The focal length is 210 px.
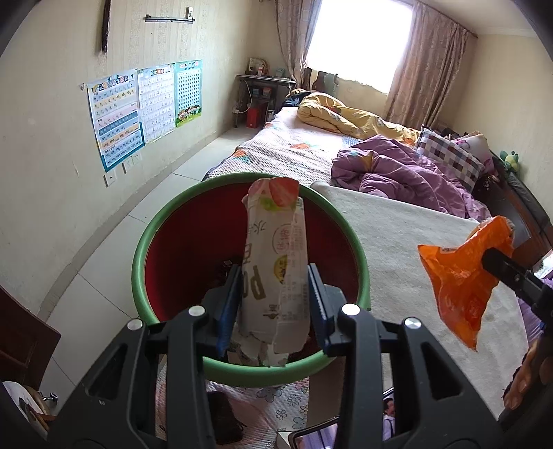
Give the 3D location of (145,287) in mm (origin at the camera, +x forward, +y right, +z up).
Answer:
(150, -111, -60)

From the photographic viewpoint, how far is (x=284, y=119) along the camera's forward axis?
1.658 meters

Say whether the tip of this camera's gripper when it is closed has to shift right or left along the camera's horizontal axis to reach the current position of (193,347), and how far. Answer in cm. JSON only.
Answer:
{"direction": "left", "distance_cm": 2.7}

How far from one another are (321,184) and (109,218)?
1.398 metres

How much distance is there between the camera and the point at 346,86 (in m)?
2.283

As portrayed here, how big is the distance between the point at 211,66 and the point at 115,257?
186.3 cm

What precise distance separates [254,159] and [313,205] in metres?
0.854

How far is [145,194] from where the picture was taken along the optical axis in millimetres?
1445

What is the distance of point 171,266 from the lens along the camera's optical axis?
23.6 centimetres

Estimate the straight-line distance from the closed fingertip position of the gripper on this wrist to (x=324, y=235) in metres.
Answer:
0.149

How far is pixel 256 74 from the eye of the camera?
2387 millimetres

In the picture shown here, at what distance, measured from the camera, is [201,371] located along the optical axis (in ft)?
0.168

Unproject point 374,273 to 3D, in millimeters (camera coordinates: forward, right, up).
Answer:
(259, 134, -77)

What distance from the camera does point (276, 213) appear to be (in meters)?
0.105

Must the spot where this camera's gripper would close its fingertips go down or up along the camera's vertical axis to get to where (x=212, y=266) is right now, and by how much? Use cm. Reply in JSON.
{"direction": "down", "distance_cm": 4.8}

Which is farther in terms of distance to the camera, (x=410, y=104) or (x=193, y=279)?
(x=410, y=104)

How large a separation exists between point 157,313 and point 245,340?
0.106m

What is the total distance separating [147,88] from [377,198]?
4.975 feet

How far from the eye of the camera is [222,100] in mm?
2126

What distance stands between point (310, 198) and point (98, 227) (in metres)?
1.418

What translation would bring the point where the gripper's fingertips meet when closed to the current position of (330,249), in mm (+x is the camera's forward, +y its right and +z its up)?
(127, 70, -6)

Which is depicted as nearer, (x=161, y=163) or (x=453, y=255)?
(x=453, y=255)

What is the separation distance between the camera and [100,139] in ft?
2.845

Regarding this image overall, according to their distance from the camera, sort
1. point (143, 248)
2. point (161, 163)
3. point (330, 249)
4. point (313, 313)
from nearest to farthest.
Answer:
point (313, 313) → point (143, 248) → point (330, 249) → point (161, 163)

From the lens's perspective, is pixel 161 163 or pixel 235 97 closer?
pixel 161 163

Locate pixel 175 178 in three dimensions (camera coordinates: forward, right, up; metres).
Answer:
(1.664, -0.851, 0.328)

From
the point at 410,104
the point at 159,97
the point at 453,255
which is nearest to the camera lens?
the point at 453,255
